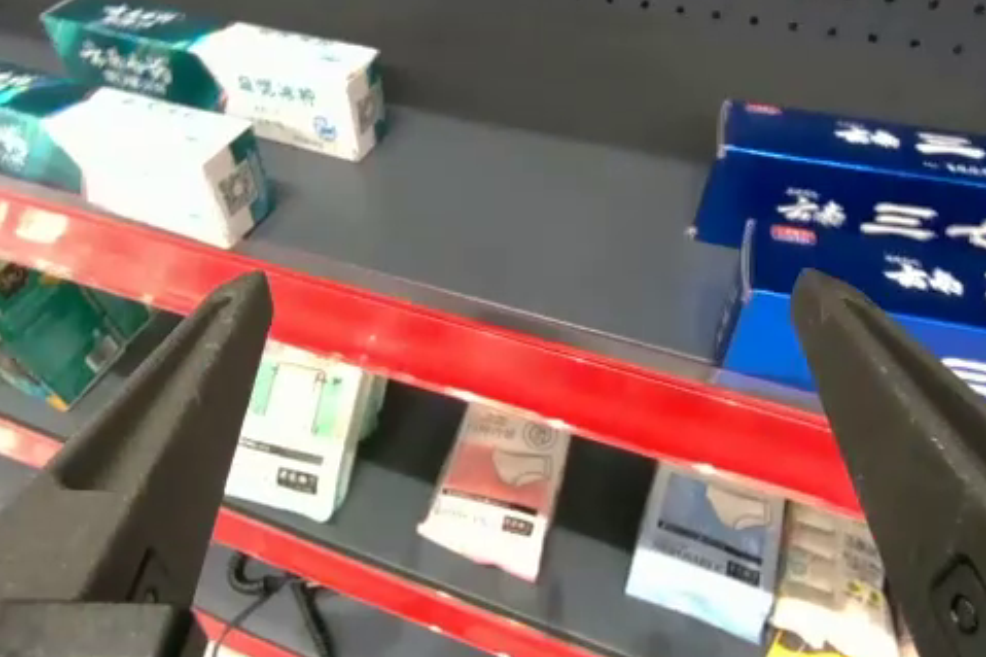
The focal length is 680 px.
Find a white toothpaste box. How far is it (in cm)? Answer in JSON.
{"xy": [713, 524], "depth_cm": 58.7}
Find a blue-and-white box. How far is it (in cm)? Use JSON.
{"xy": [822, 174], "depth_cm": 26.4}
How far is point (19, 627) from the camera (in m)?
0.064
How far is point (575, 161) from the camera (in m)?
0.356
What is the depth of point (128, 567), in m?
0.080
